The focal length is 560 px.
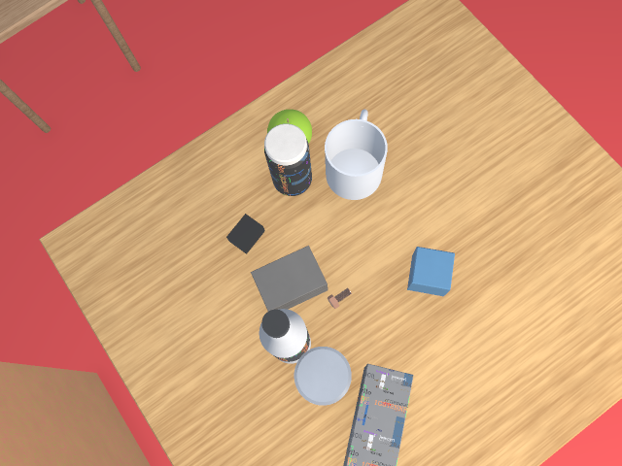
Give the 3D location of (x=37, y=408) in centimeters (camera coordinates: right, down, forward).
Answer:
(-60.5, 38.8, 124.9)

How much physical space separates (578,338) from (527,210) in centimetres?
20.7

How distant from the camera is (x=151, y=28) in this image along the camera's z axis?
207.4cm

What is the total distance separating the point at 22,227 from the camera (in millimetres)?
1872

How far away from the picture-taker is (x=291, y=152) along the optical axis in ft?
2.571

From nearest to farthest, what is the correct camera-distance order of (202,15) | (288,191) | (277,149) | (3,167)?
(277,149), (288,191), (3,167), (202,15)

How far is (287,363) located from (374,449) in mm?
189

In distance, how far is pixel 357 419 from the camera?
0.719 metres

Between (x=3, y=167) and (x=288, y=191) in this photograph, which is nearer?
(x=288, y=191)

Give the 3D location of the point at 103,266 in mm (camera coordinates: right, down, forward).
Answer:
(-328, 53, 891)

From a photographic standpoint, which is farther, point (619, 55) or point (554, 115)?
point (619, 55)

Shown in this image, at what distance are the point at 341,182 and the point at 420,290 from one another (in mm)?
201

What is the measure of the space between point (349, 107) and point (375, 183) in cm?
16.2

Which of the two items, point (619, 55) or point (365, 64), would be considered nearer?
point (365, 64)

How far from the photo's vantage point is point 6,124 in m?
1.985

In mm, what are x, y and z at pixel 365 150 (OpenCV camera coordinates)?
(90, -134, 923)

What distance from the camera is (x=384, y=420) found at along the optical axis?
0.718 metres

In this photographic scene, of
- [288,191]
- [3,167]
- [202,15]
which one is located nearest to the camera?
[288,191]

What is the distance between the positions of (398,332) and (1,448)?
763 millimetres

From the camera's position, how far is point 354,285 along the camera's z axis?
0.865 metres

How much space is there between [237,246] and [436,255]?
30.1cm

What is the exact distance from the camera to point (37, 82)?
203.0cm

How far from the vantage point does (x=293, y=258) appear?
827 mm
